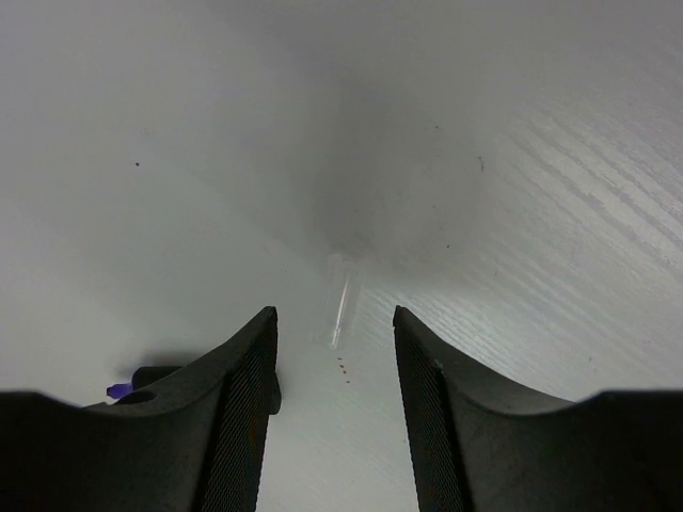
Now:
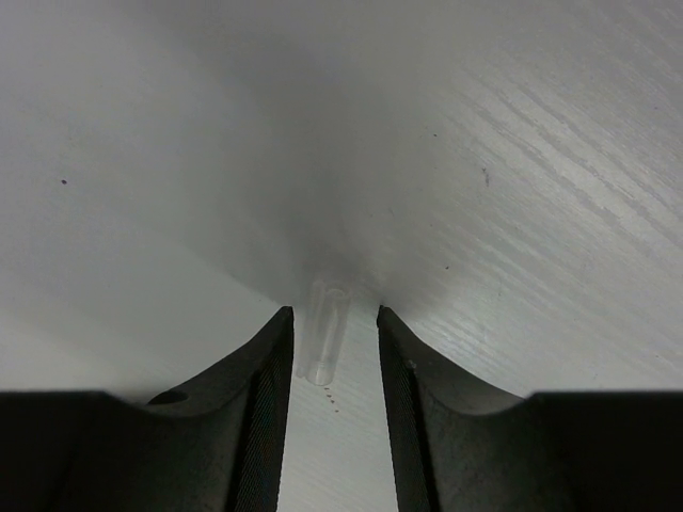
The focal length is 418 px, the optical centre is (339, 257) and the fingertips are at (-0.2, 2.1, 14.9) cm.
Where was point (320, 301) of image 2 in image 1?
[334, 272]
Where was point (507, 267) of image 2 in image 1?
[502, 248]
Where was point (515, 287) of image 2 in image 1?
[510, 267]
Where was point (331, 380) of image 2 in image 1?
[344, 348]
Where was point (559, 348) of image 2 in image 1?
[553, 328]
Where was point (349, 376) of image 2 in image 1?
[361, 347]
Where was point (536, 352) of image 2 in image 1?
[531, 331]
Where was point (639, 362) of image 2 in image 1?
[631, 346]
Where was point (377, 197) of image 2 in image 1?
[387, 181]
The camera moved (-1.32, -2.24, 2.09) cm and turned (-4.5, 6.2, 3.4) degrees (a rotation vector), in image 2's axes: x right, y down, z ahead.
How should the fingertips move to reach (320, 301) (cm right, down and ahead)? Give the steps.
Same point in image 1: (334, 272)
Lens distortion: small
Corrected for the turn = (334, 272) rotated by (4.5, -6.2, -3.4) degrees = (288, 241)
Disparity in y = 241 - 301 = -60 px
Pixels from centre = 241 - 257 = -16 px
Depth = (focal length * move down - pixels from centre * move ahead) / disparity = (418 * (-2.24) - (-16) * 2.09) / (-60) = (-936.32 - (-33.44)) / (-60) = -902.88 / (-60) = 15.0 cm
Right of the camera = (x - centre x) * depth / focal length = (320 - 339) * 15.0 / 418 = -0.7 cm
Down from the camera = (y - centre y) * depth / focal length = (301 - 257) * 15.0 / 418 = 1.6 cm
Offset = (right, down, depth) - fingertips = (-0.7, 1.6, 15.0) - (-0.2, 2.1, 14.9) = (-0.5, -0.5, 0.1) cm
Would the fingertips close on that exact spot? yes
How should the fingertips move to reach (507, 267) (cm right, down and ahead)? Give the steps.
Same point in image 1: (502, 248)
Lens distortion: small
Corrected for the turn = (502, 248) rotated by (4.5, -6.2, -3.4) degrees = (451, 208)
Disparity in y = 208 - 267 = -59 px
Pixels from centre = 208 - 257 = -49 px
Depth = (focal length * move down - pixels from centre * move ahead) / disparity = (418 * (-2.24) - (-49) * 2.09) / (-59) = (-936.32 - (-102.41)) / (-59) = -833.91 / (-59) = 14.1 cm
Right of the camera = (x - centre x) * depth / focal length = (507 - 339) * 14.1 / 418 = 5.7 cm
Down from the camera = (y - centre y) * depth / focal length = (267 - 257) * 14.1 / 418 = 0.3 cm
Offset = (right, down, depth) - fingertips = (5.7, 0.3, 14.1) - (-0.2, 2.1, 14.9) = (5.9, -1.8, -0.8) cm
Would the fingertips close on that exact spot? no
